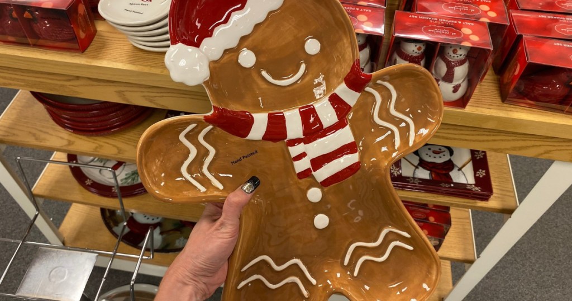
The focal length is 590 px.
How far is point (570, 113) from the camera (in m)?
0.848
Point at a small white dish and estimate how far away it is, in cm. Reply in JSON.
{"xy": [142, 28], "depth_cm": 81.5}
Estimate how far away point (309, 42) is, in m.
0.712
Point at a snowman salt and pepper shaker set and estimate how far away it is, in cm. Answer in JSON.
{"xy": [452, 71], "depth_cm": 83.4}
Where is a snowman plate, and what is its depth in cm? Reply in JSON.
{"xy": [444, 172], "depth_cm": 108.4}
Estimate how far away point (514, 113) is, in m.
0.848
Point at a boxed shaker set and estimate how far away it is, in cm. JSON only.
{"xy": [444, 51], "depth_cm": 82.8}
